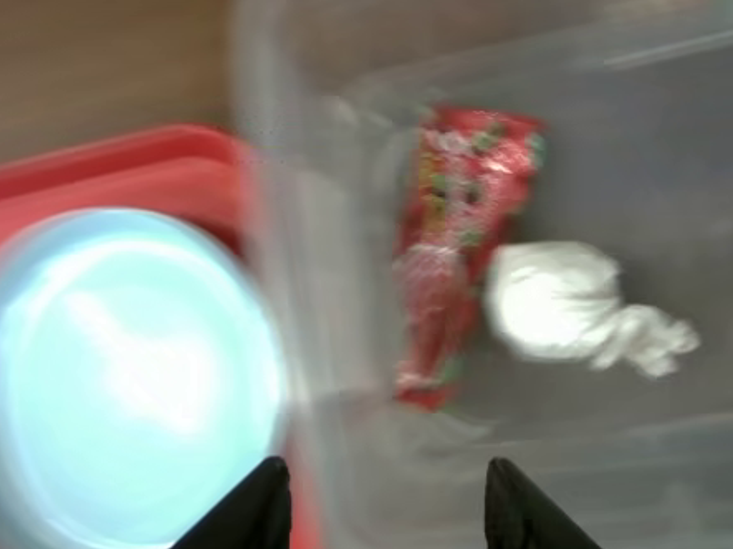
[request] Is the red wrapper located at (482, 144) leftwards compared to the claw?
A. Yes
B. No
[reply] B
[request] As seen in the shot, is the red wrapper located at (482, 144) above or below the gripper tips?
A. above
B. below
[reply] A
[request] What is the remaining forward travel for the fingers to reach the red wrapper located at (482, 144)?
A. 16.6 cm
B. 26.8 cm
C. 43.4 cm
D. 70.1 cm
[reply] A
